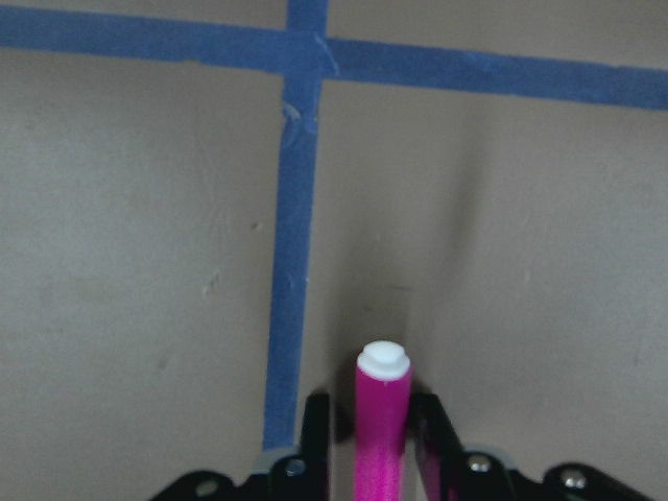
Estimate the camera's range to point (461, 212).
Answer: ~5.3 in
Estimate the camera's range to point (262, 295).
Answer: ~5.5 in
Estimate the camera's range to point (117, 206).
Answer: ~5.2 in
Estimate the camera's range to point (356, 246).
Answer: ~5.4 in
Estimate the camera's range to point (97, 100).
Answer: ~4.9 in
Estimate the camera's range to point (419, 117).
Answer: ~5.0 in
